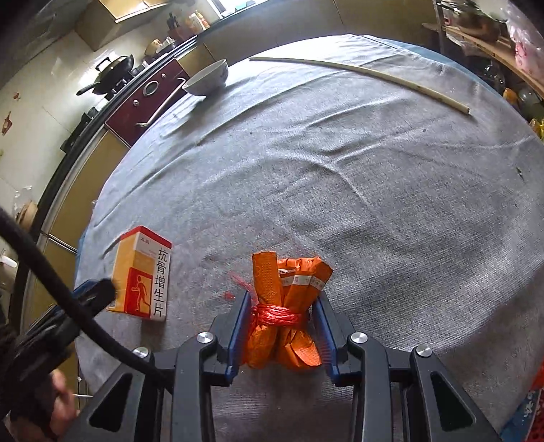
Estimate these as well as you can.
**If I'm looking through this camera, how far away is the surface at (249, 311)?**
~107 mm.

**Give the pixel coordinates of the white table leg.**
No white table leg in view, so I can't say.

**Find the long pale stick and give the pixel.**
(374, 73)

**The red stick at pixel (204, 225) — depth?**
No red stick in view, so I can't say.

